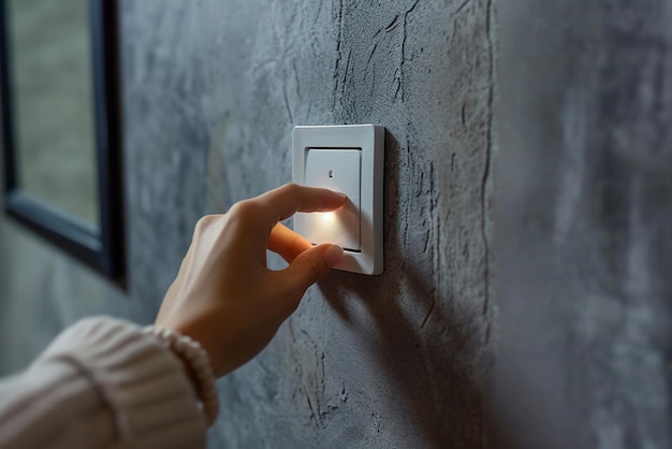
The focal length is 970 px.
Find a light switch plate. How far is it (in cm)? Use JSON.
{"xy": [340, 175], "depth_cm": 56.0}
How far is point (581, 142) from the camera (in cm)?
44.4
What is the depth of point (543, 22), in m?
0.454
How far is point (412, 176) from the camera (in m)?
0.526
